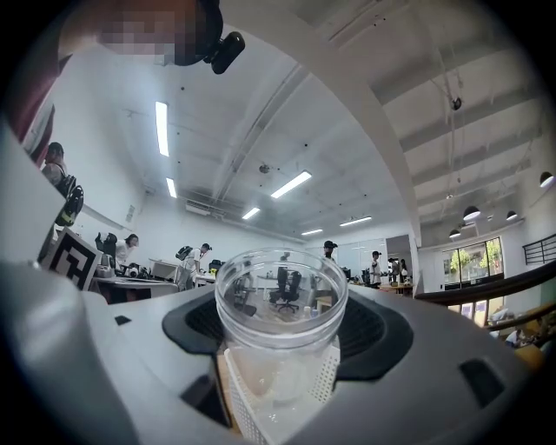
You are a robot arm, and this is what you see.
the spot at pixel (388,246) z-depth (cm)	419.8
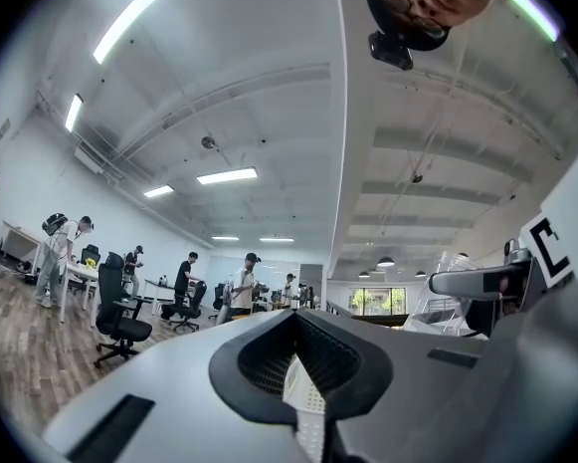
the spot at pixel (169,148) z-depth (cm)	277.7
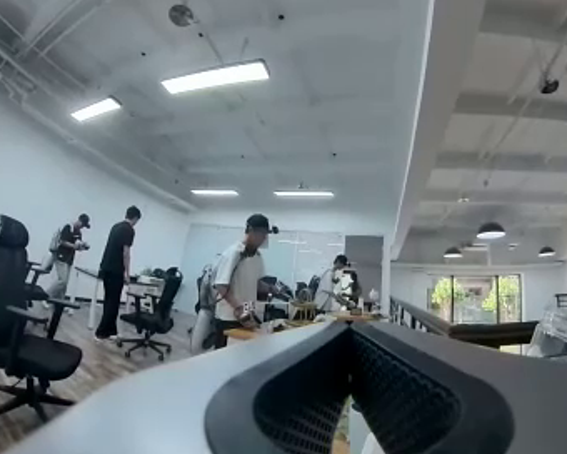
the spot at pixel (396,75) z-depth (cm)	262.4
